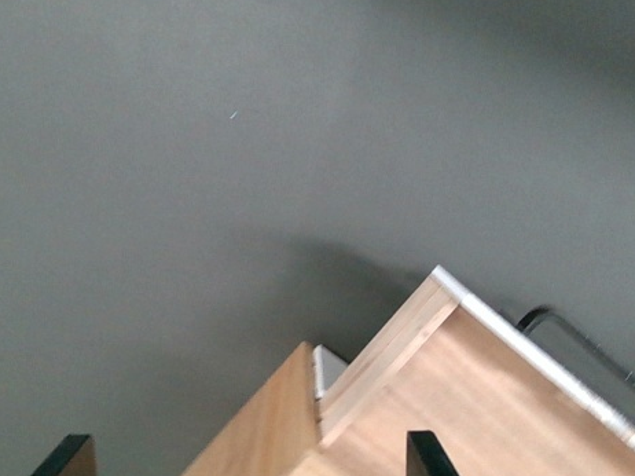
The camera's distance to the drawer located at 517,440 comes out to 19.8 in.
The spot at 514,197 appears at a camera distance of 22.3 in.
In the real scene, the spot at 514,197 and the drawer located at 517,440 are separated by 9.5 in, point to point.
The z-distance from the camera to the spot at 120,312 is 22.9 in.
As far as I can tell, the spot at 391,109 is 21.3 in from the camera.
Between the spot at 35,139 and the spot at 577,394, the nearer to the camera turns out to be the spot at 577,394.
